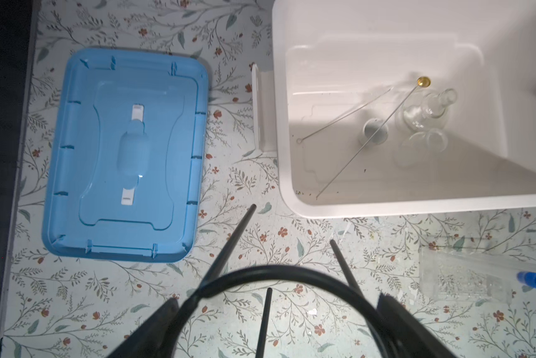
How should the blue lid near (122,208) be displaced, using the camera's left/right, up/down and forward/back directions, so that it sits where the thin rod near (354,156) is?
1: left: 41 centimeters, down: 9 centimeters and forward: 3 centimeters
2: right: 41 centimeters, down: 9 centimeters and forward: 3 centimeters
3: right: 41 centimeters, up: 9 centimeters and forward: 3 centimeters
4: left: 41 centimeters, up: 9 centimeters and forward: 3 centimeters
3

Is the blue lid too wide for fingers limited to a 40 centimeters opening?
1: Yes
2: No
2

